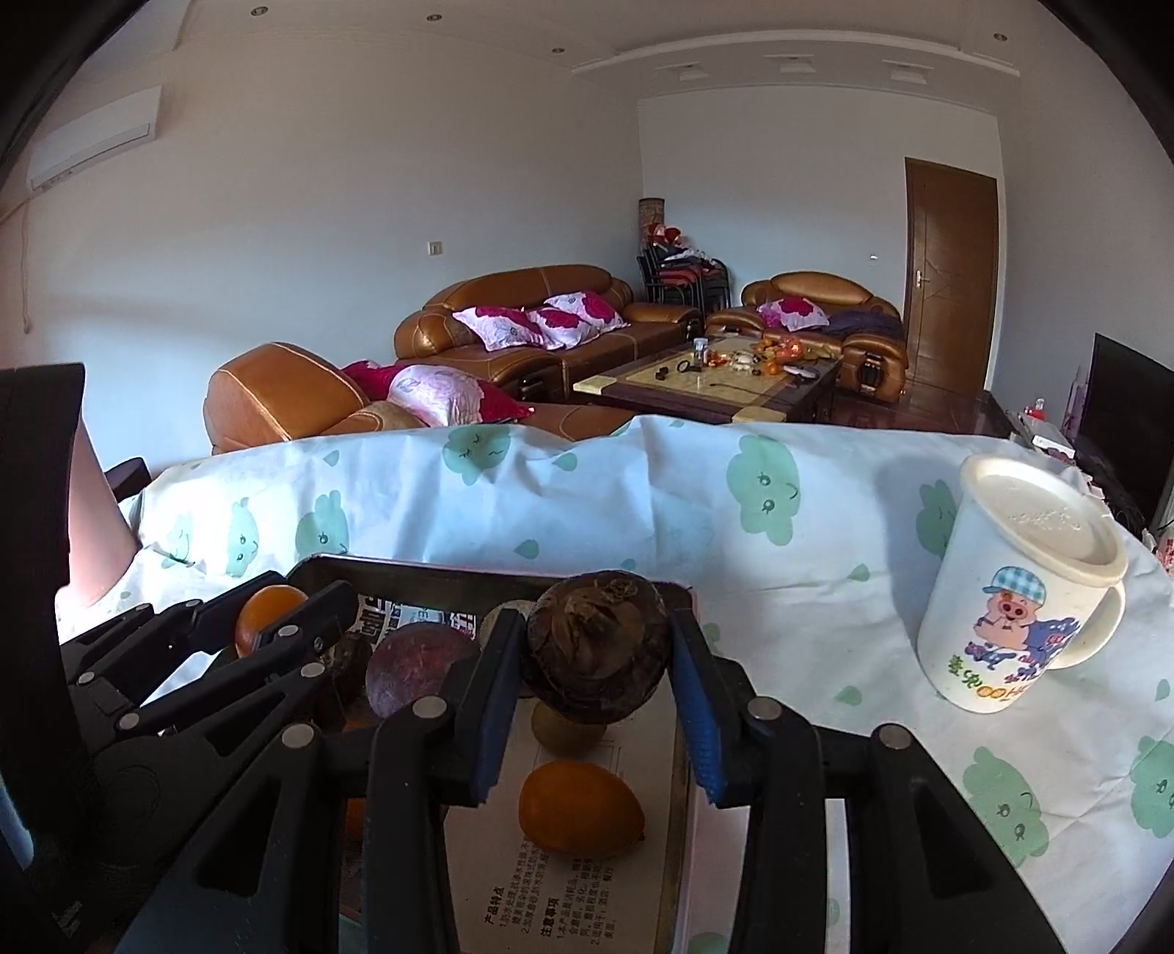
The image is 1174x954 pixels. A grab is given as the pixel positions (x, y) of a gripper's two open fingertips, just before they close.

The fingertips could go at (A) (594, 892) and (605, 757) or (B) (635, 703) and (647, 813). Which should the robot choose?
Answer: A

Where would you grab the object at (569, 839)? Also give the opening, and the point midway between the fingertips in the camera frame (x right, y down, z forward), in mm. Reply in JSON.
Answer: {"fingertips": [[494, 832], [667, 799]], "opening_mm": 61, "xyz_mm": [-4, 107, 127]}

